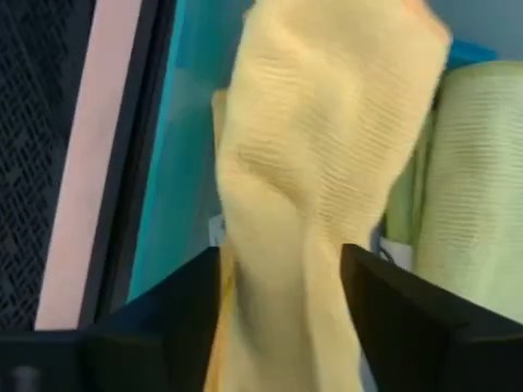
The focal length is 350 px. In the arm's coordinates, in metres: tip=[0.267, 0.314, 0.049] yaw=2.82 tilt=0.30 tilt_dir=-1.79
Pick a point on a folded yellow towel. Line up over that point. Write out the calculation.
Folded yellow towel: at (315, 196)
Spot straight below the gripper: (279, 258)
Offset right in the image ≈ 0.011 m
Offset up in the image ≈ 0.020 m
Image right, in the arm's axes = (cos(yaw), sin(yaw)) = (cos(2.82), sin(2.82)) = (-0.949, 0.316)
Image up, in the arm's axes = (-sin(yaw), cos(yaw)) = (-0.316, -0.949)
Move = offset right * image right + offset up * image up = 0.011 * (-0.949, 0.316) + 0.020 * (-0.316, -0.949) = (-0.017, -0.016) m
Target = tip + move = (0.267, 0.314) + (-0.017, -0.016) = (0.250, 0.298) m
Distance to move = sqrt((-0.017)^2 + (-0.016)^2) = 0.023 m
Lined up already (within 0.02 m)? 0.023 >= 0.02, so no
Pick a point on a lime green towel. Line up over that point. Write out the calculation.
Lime green towel: at (489, 186)
Spot straight below the gripper: (279, 258)
Offset right in the image ≈ 0.076 m
Offset up in the image ≈ 0.022 m
Image right, in the arm's axes = (cos(yaw), sin(yaw)) = (cos(2.82), sin(2.82)) = (-0.949, 0.316)
Image up, in the arm's axes = (-sin(yaw), cos(yaw)) = (-0.316, -0.949)
Move = offset right * image right + offset up * image up = 0.076 * (-0.949, 0.316) + 0.022 * (-0.316, -0.949) = (-0.079, 0.003) m
Target = tip + move = (0.267, 0.314) + (-0.079, 0.003) = (0.188, 0.317) m
Distance to move = sqrt((-0.079)^2 + 0.003^2) = 0.079 m
Lined up already (within 0.02 m)? 0.079 >= 0.02, so no
